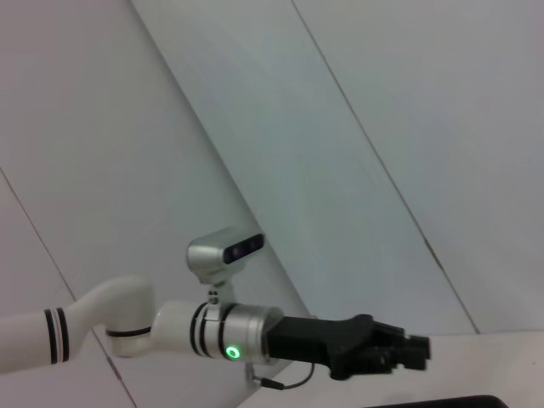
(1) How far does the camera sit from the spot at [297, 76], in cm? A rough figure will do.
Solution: 82
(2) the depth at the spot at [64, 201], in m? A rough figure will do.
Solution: 0.95
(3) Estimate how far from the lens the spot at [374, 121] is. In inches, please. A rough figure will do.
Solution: 29
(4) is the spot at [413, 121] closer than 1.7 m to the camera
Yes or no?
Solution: Yes
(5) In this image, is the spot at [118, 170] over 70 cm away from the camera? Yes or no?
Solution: Yes
